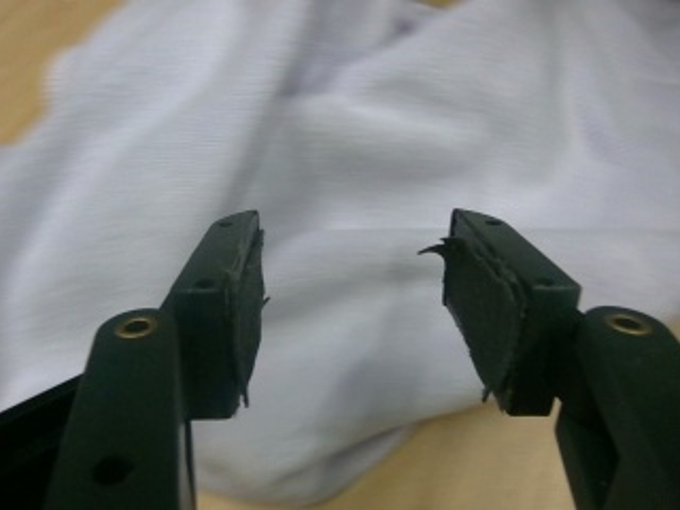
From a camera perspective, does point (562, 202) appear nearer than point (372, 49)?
Yes

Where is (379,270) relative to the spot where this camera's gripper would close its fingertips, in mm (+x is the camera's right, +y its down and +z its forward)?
(10, 4, 73)

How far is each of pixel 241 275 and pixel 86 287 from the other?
0.142 meters

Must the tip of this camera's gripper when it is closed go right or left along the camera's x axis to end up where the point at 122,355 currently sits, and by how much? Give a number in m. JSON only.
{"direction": "left", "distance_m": 0.035}

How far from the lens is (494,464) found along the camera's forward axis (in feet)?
0.493

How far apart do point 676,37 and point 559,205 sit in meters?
0.133

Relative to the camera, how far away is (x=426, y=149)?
0.220 m

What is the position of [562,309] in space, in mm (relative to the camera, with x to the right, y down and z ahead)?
(36, 9, 77)

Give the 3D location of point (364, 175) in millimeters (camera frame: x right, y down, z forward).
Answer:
(11, -37, 215)

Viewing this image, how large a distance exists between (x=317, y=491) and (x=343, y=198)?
12.1 centimetres

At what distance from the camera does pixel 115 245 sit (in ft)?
0.657

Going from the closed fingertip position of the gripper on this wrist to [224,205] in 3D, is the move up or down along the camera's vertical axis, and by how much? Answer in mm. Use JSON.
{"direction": "up", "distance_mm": 25}

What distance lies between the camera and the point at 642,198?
0.196 meters

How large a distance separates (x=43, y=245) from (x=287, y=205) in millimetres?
112

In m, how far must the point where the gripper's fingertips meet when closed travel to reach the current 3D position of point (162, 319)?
0.055

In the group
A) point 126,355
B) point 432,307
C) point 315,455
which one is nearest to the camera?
point 126,355

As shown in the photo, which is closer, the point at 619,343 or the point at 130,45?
the point at 619,343

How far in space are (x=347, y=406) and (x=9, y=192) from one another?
0.635ft

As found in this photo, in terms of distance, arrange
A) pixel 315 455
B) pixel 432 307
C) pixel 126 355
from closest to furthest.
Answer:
pixel 126 355 → pixel 315 455 → pixel 432 307

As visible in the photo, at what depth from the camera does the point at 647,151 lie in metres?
0.209

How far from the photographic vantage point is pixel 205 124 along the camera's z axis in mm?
230

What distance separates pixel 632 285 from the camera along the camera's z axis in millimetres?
177

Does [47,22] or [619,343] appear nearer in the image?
[619,343]

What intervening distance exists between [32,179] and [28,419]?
0.206 m

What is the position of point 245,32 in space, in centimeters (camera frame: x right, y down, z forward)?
(-5.4, -12.6, 25.9)

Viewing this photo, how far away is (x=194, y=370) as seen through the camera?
0.077m

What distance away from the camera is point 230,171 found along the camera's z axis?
0.217 metres
